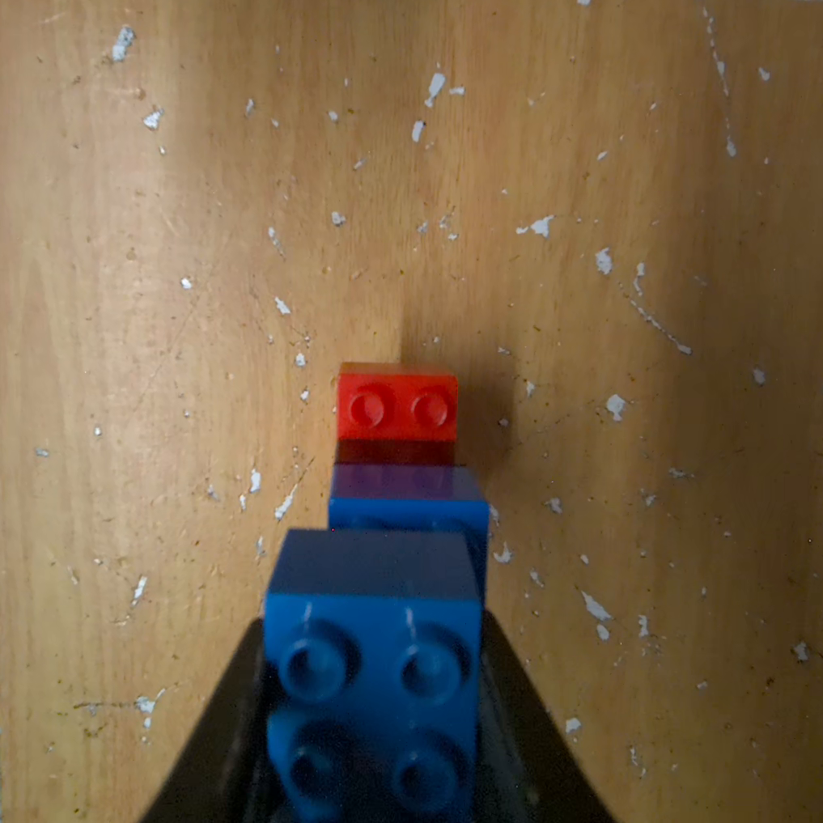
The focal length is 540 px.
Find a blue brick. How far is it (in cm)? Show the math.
Pixel: (372, 628)
Opposite edges: (278, 675), (477, 676)
Size in pixels = √((477 − 278)² + (676 − 675)²) = 199 px
Physical size ≈ 2.6 cm
Distance from the camera = focal length × physical size / size in pixels = 540 × 2.6 / 199 = 7.1 cm
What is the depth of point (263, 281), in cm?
19.6
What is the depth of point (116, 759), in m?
0.215
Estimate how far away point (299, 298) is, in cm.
19.6
